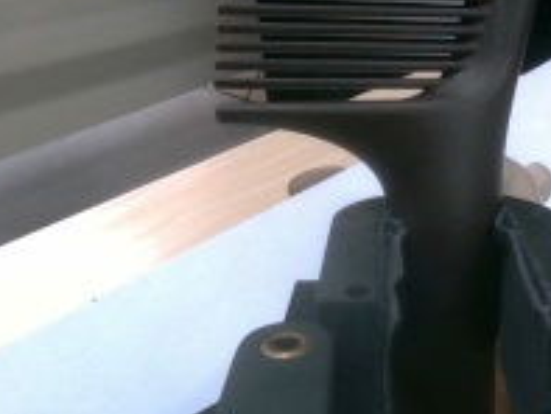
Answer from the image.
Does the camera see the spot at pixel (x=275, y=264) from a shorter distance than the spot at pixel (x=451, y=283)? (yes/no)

no

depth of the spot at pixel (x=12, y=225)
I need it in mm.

1568 millimetres

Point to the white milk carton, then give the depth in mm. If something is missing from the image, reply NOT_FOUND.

NOT_FOUND

